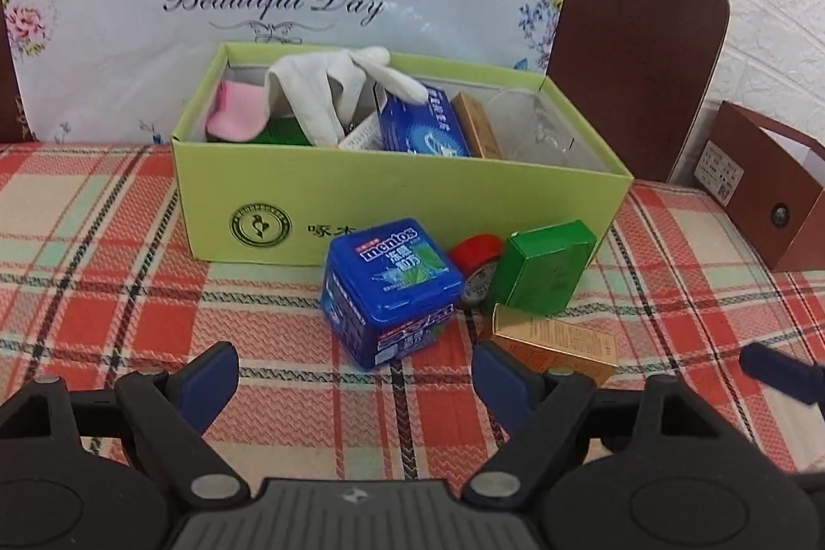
**If the photo were rotated a quarter turn counterclockwise, would the green box at x=543, y=263 end up nearer the bottom or top?**
Top

**Would a gripper nudging the lime-green box at x=256, y=202 straight to the image's closest side edge push it left or right?**
Left

